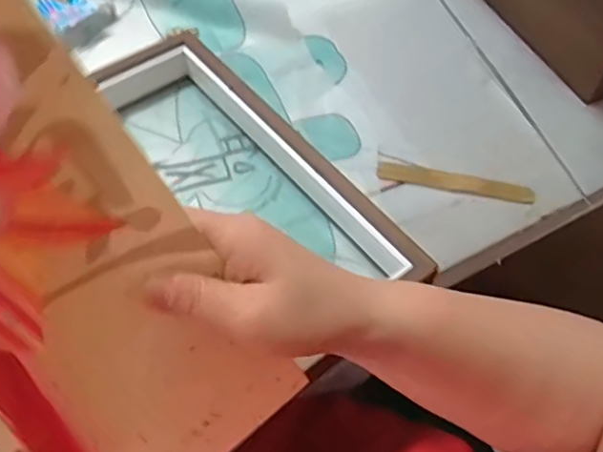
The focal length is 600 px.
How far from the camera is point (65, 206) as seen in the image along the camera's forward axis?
9.69 inches

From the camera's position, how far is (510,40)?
2.268 ft

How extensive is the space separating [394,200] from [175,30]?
12.45 inches

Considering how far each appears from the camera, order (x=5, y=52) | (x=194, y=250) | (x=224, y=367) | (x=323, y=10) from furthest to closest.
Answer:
(x=323, y=10), (x=224, y=367), (x=194, y=250), (x=5, y=52)

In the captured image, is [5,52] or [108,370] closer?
[5,52]

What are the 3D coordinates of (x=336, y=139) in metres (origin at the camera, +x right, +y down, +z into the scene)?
(0.034, -0.085, 0.593)

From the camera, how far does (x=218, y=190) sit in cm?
55.0

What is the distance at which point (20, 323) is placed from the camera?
0.832 feet

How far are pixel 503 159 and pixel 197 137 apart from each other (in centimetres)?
30.8

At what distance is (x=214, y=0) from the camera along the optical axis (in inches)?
26.14

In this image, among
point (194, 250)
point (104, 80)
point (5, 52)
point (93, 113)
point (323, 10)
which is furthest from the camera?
point (323, 10)

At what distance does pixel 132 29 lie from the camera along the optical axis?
0.680 metres

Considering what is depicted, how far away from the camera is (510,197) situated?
0.554 meters

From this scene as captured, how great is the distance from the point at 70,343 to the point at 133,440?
67 millimetres

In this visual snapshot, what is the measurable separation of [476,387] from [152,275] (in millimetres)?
186

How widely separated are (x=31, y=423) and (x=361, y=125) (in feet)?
1.372

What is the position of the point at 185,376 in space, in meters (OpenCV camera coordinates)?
(-0.059, 0.076, 0.308)

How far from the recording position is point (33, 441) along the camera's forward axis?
0.280 meters

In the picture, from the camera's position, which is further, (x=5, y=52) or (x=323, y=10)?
(x=323, y=10)

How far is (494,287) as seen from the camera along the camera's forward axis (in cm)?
86.9

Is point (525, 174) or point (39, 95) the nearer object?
point (39, 95)

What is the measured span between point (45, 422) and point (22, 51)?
0.549 feet

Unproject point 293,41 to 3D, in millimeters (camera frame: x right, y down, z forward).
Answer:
(-9, -202, 661)
